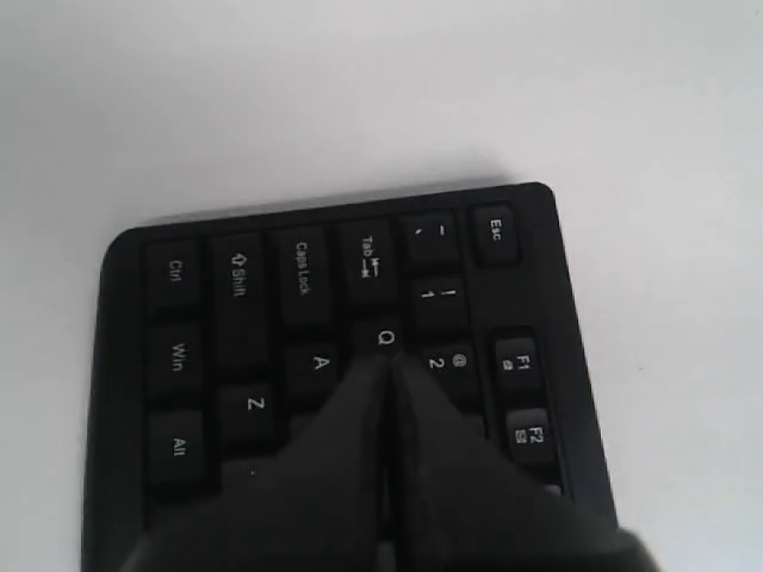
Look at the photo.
Query: Would the part of the keyboard at <234, 321> survive a crop that discards the left half of the image?
Result: no
Query: If you faced the camera, which of your ears, left or right, would be farther from the key at <236, 255>?
Result: left
Query: Assuming x increases rightward, does the keyboard at <234, 321> have a larger x-coordinate than the image's centre pixel?
Result: no
